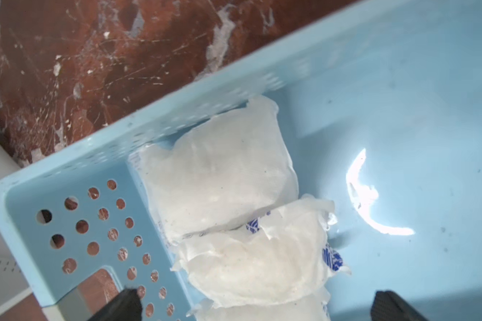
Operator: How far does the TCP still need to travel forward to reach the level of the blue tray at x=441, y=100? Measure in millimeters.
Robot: Something like 85 millimeters.
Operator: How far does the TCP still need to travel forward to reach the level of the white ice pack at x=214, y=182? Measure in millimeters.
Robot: Something like 60 millimeters.
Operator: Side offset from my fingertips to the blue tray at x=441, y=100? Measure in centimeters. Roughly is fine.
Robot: About 11 centimeters to the right.
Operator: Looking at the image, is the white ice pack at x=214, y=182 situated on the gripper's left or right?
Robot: I'm going with left.
